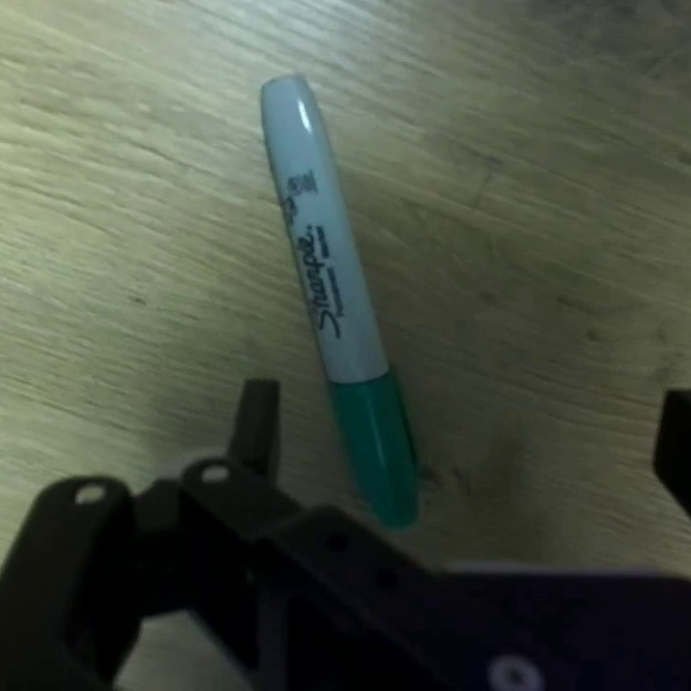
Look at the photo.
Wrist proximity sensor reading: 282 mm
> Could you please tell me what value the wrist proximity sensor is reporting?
282 mm
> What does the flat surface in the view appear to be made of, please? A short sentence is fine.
It appears to be made of wood or a wood-look material.
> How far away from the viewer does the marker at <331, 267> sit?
0.207 m
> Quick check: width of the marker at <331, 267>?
0.019 m
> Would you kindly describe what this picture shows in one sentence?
A grey Sharpie marker with a green cap lies on a wood-grain surface, with parts of a black gripper visible at the edges.
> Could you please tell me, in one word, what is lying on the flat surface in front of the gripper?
Marker
